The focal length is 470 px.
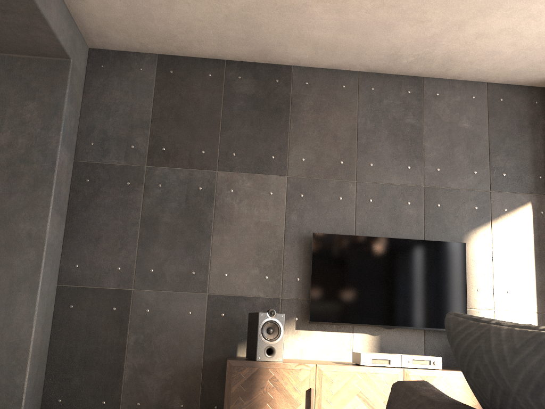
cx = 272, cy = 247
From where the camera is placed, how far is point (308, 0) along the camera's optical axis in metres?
3.31

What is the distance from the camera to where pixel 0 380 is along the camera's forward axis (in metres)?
3.23

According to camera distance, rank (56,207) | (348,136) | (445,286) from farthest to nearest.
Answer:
1. (348,136)
2. (445,286)
3. (56,207)

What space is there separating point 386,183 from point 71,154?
2.60 metres

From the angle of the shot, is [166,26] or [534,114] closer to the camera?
[166,26]

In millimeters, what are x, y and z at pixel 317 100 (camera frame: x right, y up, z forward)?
(390, 1276, 4076)

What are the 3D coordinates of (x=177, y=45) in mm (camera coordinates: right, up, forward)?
(-791, 1685, 3912)

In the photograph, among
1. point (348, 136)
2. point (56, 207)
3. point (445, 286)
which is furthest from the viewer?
point (348, 136)

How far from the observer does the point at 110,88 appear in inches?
156

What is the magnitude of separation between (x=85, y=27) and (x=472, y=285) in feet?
12.3

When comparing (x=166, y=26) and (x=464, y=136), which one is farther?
(x=464, y=136)

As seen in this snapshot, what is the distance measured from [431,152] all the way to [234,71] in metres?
1.84

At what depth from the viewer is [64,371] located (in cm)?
355

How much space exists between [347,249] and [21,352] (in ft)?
8.24

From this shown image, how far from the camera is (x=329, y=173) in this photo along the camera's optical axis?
397 cm

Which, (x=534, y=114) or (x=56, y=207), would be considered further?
(x=534, y=114)

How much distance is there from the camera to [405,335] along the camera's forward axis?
3770 millimetres

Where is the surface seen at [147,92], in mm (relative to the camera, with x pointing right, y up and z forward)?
(-1062, 1310, 3982)

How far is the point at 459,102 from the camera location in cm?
416

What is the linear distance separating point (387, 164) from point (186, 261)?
1.87m

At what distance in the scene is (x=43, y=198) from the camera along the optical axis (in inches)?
137

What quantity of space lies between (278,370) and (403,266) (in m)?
1.37

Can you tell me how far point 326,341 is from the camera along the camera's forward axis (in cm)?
372
